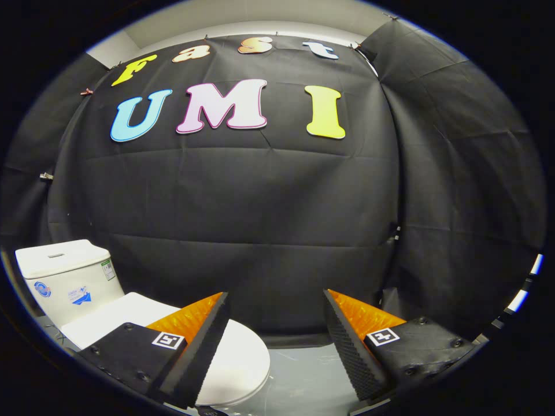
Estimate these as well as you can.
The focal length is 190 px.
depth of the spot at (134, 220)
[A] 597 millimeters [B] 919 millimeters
A
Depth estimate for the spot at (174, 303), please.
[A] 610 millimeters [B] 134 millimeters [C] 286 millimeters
A
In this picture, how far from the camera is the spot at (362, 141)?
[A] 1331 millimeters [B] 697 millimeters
B
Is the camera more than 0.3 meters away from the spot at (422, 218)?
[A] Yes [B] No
A
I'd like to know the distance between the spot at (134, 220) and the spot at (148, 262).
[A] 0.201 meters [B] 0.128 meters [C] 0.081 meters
A
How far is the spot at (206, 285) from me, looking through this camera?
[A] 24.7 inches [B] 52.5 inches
A
